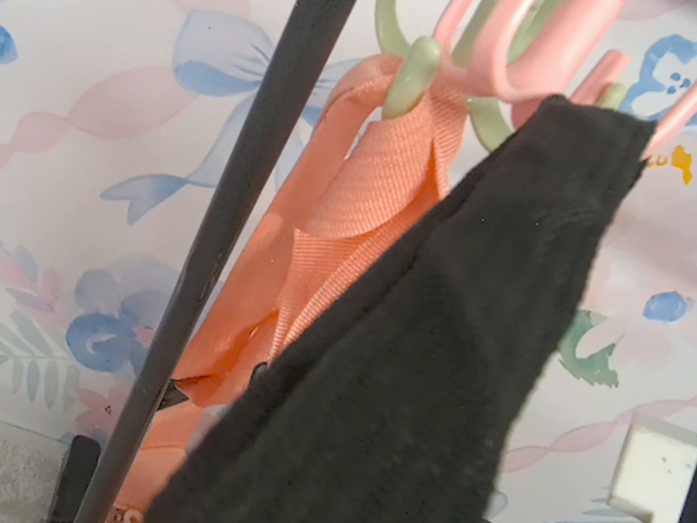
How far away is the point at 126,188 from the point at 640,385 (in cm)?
42.4

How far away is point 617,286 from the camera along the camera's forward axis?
54.3cm

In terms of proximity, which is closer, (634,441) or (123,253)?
(634,441)

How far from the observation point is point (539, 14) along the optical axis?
199mm

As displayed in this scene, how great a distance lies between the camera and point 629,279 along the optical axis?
538 mm

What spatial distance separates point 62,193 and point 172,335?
0.725 feet

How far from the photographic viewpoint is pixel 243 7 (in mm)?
385

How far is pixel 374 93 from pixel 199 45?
0.650ft

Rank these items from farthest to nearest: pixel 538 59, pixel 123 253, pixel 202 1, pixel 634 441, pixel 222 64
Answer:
pixel 123 253 → pixel 222 64 → pixel 202 1 → pixel 634 441 → pixel 538 59

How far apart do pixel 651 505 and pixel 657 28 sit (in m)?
0.264

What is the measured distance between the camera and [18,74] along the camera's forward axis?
384mm

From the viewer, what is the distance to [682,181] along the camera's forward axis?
493 mm

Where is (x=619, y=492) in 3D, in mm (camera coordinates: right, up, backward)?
(89, -75, -272)

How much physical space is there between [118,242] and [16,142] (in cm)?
10.0

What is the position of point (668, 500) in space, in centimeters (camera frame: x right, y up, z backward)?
(10.2, -7.4, -26.5)

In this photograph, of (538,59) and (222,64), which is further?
(222,64)

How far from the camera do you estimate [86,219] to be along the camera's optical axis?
1.492 ft

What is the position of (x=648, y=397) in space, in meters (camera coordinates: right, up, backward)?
(0.223, -0.099, -0.615)

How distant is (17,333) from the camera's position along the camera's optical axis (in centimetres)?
51.0

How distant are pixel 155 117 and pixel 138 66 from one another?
3.4cm

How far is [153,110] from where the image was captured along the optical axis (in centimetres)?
41.4

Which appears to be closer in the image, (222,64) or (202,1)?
(202,1)

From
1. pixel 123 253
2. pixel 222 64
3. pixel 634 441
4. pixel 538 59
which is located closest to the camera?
pixel 538 59
